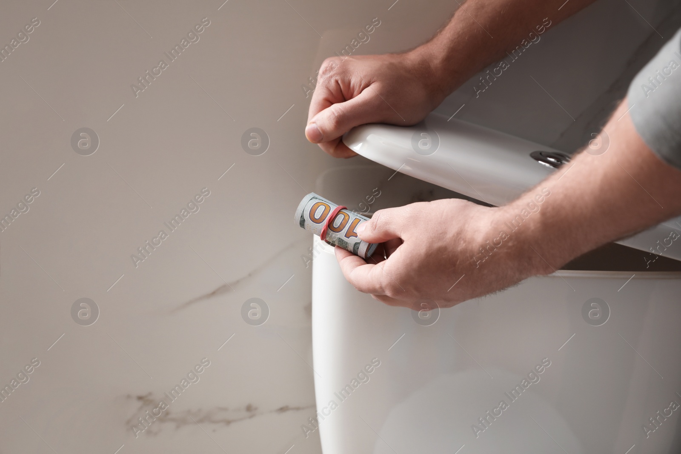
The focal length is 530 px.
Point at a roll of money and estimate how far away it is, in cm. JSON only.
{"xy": [335, 226], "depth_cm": 38.0}
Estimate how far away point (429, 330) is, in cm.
39.1
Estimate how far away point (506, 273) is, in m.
0.32
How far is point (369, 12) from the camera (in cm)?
45.6
